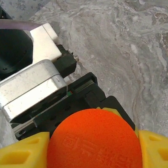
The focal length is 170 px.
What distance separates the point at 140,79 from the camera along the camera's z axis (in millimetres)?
383

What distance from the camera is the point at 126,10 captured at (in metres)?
0.500

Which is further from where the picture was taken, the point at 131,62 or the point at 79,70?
the point at 79,70

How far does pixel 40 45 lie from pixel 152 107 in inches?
11.70

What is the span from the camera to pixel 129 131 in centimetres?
8.3

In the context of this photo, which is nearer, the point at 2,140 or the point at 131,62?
the point at 131,62

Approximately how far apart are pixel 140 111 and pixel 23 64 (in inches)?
10.19

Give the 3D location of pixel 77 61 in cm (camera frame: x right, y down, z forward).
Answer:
(-1.7, -6.5, 47.3)

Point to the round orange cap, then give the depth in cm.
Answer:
(95, 143), 8.1 cm

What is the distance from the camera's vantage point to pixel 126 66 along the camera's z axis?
0.412 meters

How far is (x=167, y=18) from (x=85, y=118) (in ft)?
1.505

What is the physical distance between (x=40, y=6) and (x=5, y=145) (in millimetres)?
574

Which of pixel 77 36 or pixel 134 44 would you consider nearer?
pixel 134 44

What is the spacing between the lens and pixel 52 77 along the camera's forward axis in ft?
0.344

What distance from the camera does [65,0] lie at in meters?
0.635

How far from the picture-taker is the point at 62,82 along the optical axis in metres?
0.106

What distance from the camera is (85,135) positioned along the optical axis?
3.29 inches

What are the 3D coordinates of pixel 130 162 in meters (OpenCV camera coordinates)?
(0.021, 0.036, 0.076)
